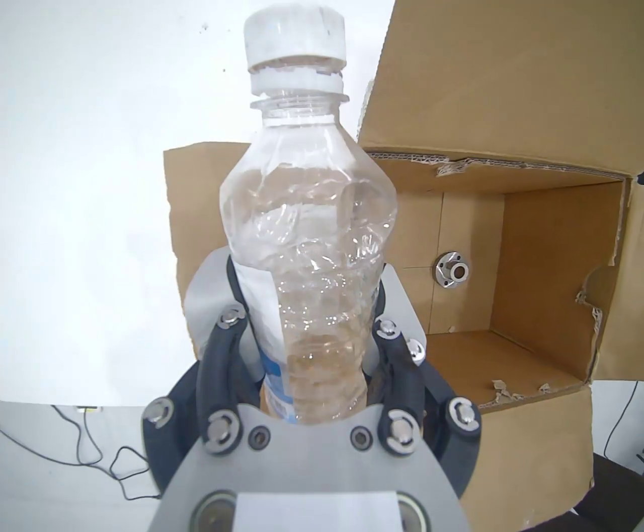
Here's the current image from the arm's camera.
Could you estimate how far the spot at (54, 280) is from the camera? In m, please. 0.292 metres
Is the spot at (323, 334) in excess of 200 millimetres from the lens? Nope
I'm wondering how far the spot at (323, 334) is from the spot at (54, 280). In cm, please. 40.0 centimetres
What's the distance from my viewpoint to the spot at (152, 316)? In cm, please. 31.9 centimetres
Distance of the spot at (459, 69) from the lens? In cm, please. 12.0 centimetres
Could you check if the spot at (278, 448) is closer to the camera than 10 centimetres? Yep
